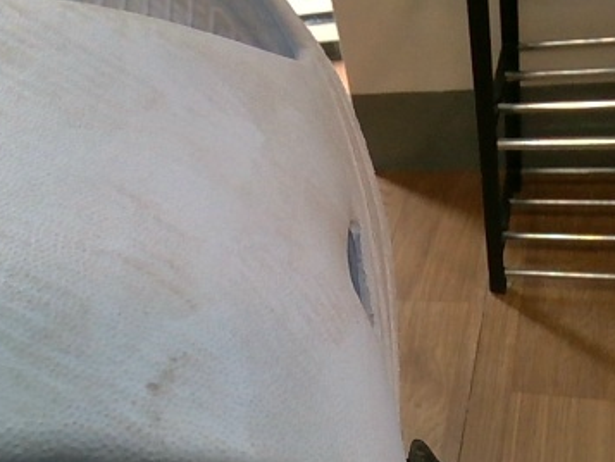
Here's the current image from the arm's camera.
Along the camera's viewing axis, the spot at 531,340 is 26.4 inches out.
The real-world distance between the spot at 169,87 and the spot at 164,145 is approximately 0.4 inches.
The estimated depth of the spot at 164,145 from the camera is 3.1 inches.
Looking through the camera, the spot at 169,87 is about 3.4 inches away.
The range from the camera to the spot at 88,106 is 3.1 inches.
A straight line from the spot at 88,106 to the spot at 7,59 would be 0.4 inches long.
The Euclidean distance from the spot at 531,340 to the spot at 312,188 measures 24.8 inches.
